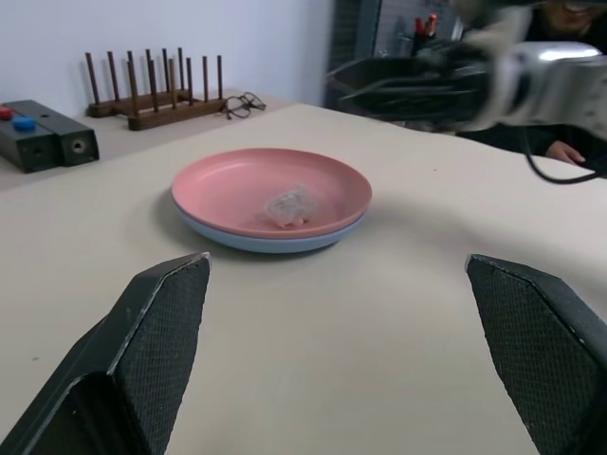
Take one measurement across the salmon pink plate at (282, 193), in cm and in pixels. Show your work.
Physical size ≈ 18.5 cm
Edge pixels: (173, 193), (371, 193)
Size in pixels = 371 - 173 = 198 px
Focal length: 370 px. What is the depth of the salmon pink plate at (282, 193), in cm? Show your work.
Distance = focal length * physical size / size in pixels = 370 * 18.5 / 198 = 34.6 cm
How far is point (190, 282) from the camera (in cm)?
8.7
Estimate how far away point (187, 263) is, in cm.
8.7
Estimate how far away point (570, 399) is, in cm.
6.3
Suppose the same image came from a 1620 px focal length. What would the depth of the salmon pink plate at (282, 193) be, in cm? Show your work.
Distance = focal length * physical size / size in pixels = 1620 * 18.5 / 198 = 151.4 cm
